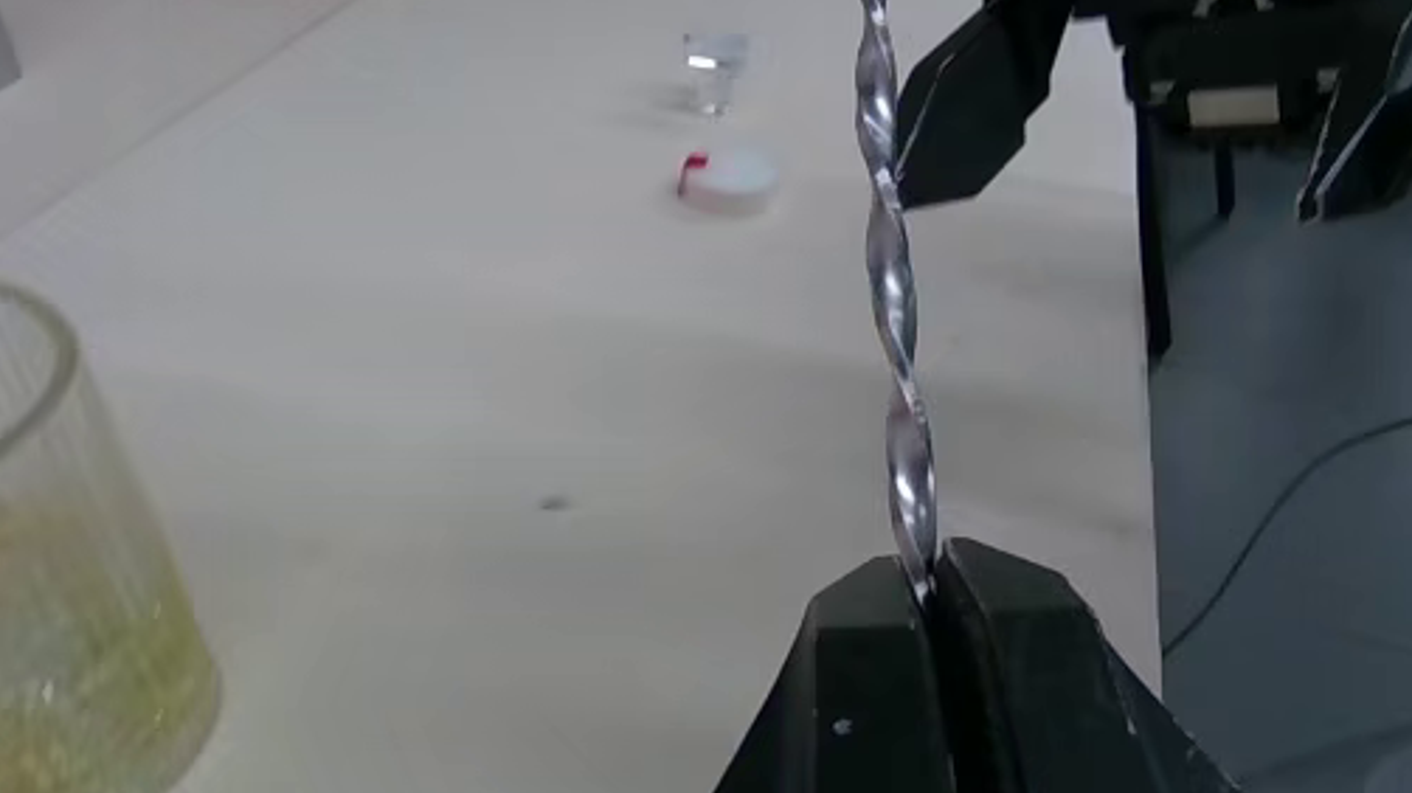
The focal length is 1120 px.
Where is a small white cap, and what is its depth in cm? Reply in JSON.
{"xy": [727, 181], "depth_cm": 42.2}
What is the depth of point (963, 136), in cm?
22.6
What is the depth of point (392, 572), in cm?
28.3
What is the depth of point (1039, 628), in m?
0.075
